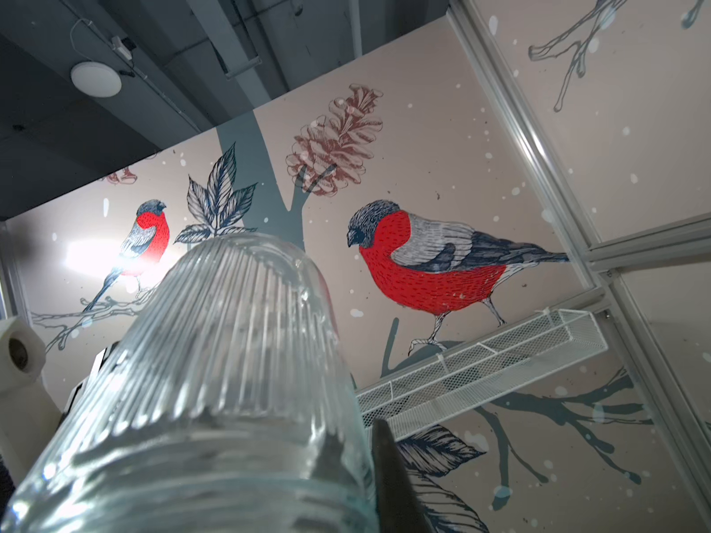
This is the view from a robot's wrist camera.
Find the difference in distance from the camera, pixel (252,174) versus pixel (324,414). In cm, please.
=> 53.0 centimeters
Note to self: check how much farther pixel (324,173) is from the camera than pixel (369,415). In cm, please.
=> 9.9 centimeters
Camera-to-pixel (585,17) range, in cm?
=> 39.8 centimeters
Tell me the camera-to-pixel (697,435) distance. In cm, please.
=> 46.6 centimeters
